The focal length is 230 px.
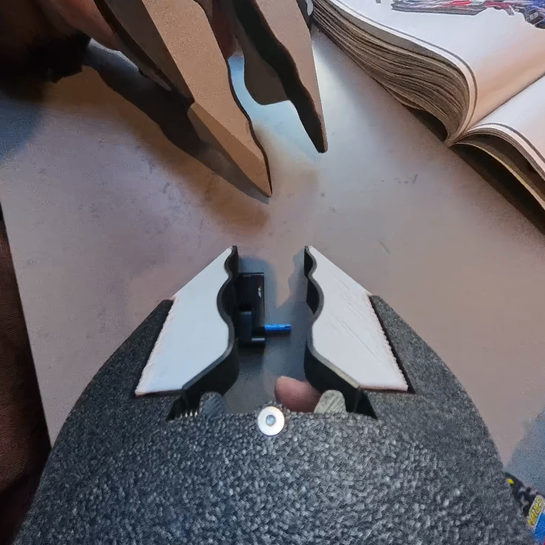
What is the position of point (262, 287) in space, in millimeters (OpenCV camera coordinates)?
(-6, 9, 147)

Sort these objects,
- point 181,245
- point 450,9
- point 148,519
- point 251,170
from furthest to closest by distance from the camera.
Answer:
1. point 450,9
2. point 181,245
3. point 251,170
4. point 148,519

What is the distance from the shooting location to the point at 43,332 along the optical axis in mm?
142

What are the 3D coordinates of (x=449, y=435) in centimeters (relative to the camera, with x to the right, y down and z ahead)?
(4.0, 3.7, 5.3)

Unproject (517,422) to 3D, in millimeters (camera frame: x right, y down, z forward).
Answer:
(142, 87, 134)

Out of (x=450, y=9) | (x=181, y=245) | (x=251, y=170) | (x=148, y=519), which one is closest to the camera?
(x=148, y=519)

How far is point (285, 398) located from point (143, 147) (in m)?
0.201

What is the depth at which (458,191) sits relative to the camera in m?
0.175

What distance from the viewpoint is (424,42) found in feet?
0.537

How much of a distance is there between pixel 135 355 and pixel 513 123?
0.250 m

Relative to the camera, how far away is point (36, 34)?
0.170 m

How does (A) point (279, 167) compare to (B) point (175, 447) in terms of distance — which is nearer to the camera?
(B) point (175, 447)

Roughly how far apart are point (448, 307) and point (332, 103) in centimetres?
18.3

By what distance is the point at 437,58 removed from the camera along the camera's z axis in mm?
161

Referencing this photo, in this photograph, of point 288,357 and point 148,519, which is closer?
point 148,519

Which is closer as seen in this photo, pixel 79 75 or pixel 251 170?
pixel 251 170

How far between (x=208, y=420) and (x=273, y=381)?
94 mm

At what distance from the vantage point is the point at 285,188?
0.173m

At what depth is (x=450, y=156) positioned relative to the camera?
18.3 centimetres

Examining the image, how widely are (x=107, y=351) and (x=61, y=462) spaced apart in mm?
108

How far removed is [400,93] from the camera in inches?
7.53

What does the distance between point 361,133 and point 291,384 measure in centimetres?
19.3

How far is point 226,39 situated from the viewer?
0.151m
